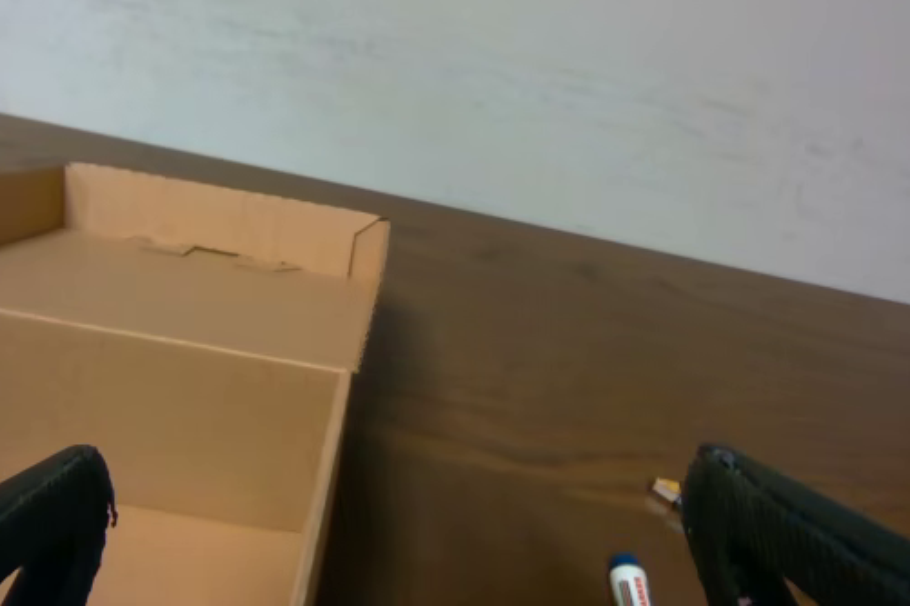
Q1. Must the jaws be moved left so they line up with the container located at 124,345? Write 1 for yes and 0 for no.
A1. 1

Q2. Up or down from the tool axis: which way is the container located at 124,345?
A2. Down.

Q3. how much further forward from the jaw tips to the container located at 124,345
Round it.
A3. ~12 cm.

